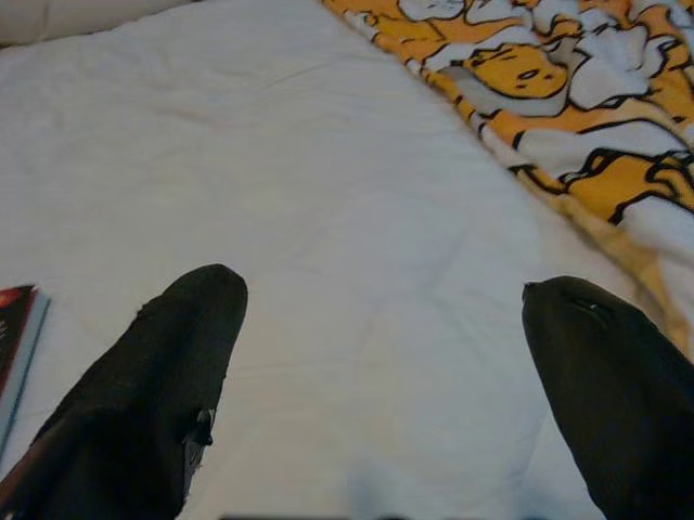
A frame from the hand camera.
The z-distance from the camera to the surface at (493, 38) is 0.551 meters.
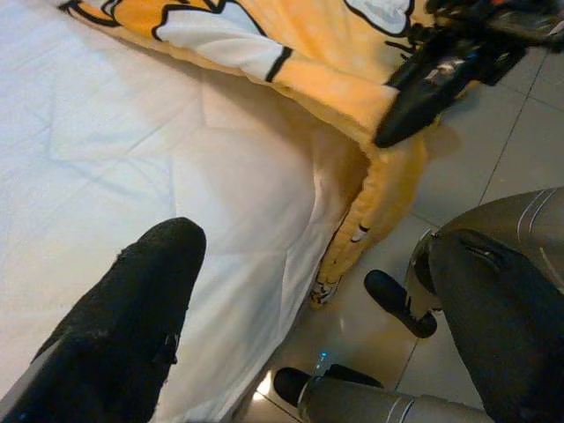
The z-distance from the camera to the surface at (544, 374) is 0.060 meters.
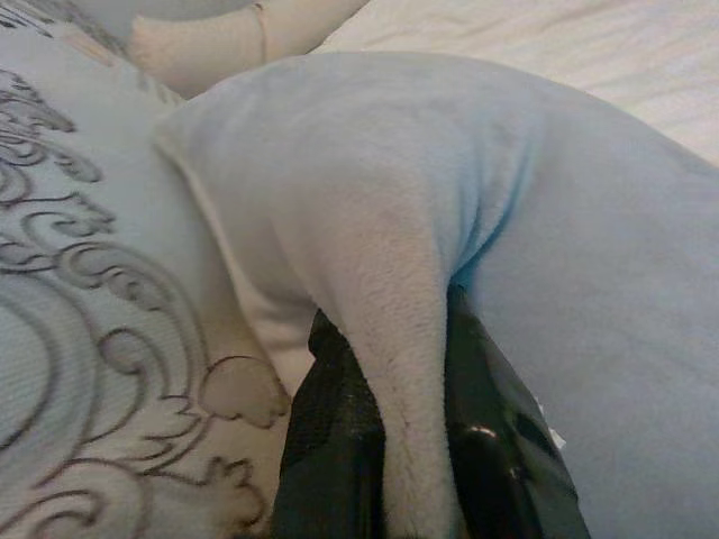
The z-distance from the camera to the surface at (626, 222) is 0.119 meters.
